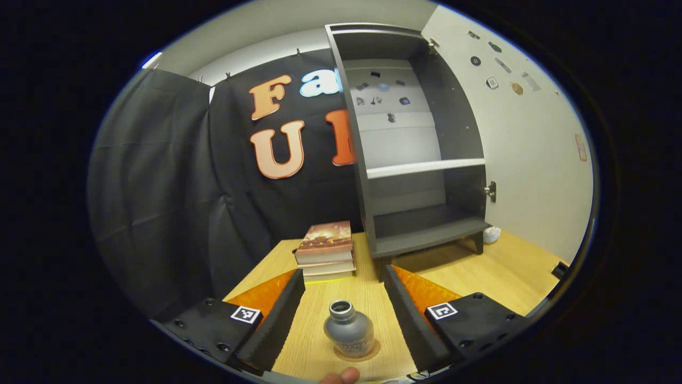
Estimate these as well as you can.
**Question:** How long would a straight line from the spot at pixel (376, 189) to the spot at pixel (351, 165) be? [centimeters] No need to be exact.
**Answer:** 25 cm.

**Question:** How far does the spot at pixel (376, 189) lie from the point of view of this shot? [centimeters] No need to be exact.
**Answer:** 60 cm.

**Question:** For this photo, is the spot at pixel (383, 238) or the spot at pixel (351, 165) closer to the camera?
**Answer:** The spot at pixel (383, 238).

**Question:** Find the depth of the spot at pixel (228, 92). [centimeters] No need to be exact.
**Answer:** 77 cm.

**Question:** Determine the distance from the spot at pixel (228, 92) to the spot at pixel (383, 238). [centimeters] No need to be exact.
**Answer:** 131 cm.

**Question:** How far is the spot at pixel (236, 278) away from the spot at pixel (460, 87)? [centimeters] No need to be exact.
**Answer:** 142 cm.

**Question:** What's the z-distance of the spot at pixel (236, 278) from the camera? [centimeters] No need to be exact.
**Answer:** 76 cm.

